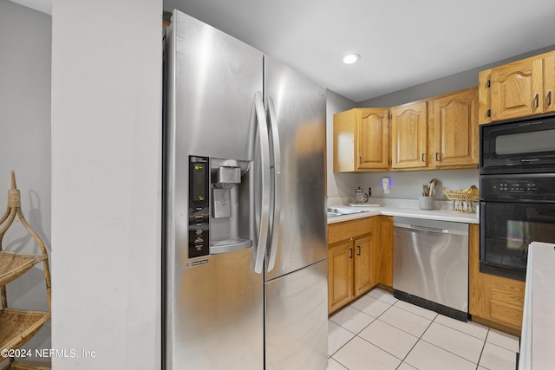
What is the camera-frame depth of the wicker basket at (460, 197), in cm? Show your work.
Opposite edges: (443, 192), (478, 192)
Actual size across the line of sight ≈ 38.0 cm
Apparent size = 478 - 443 = 35 px
Focal length ≈ 220 px
Depth = focal length * actual size / apparent size = 220 * 38.0 / 35 = 238.9 cm
